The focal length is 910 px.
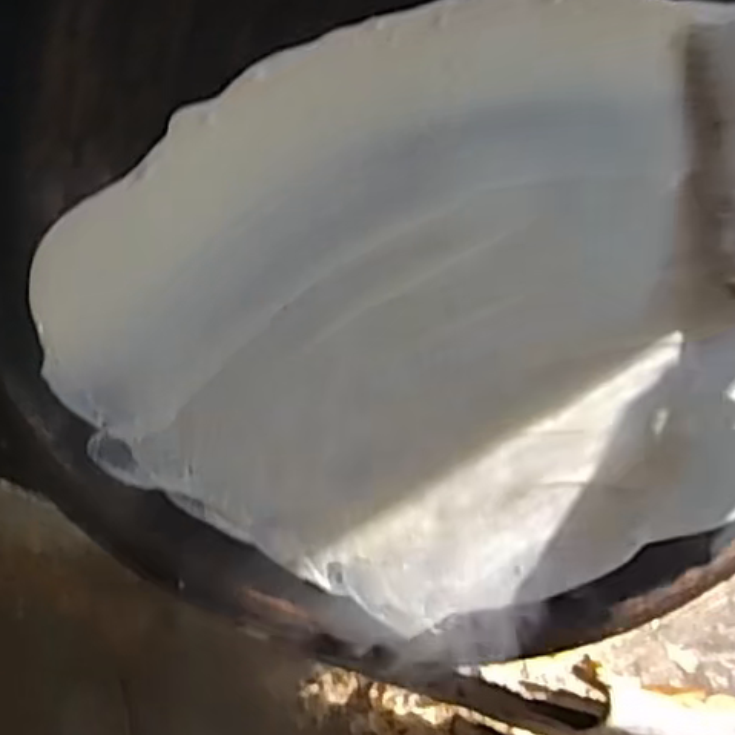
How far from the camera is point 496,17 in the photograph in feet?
2.056

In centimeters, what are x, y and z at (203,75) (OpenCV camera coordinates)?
(-10.6, -18.1, 57.9)

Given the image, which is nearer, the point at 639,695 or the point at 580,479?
the point at 580,479

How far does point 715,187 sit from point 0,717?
3.355 ft

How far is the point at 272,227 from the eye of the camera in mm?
574

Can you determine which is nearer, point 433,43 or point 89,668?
point 433,43

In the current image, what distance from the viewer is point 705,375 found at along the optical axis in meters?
0.607

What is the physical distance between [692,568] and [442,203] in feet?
0.875

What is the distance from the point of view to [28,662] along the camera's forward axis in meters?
1.139

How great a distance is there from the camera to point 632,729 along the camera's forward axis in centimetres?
67.9

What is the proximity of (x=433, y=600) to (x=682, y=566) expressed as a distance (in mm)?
154

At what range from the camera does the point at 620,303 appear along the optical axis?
60.8cm

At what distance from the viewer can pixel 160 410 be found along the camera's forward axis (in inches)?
21.01

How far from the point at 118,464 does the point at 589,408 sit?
286mm

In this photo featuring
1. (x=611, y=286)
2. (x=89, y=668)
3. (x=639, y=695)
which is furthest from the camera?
(x=89, y=668)

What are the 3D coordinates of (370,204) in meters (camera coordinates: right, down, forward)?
(-0.003, -0.098, 0.583)

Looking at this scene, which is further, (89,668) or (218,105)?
(89,668)

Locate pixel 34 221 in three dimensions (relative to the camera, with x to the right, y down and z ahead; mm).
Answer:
(-205, -90, 541)

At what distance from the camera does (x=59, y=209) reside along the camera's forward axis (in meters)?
0.548

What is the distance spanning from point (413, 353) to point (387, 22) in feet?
0.697

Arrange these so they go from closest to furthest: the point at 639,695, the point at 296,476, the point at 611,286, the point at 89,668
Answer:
the point at 296,476, the point at 611,286, the point at 639,695, the point at 89,668

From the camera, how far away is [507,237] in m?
0.593

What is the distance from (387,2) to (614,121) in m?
0.160
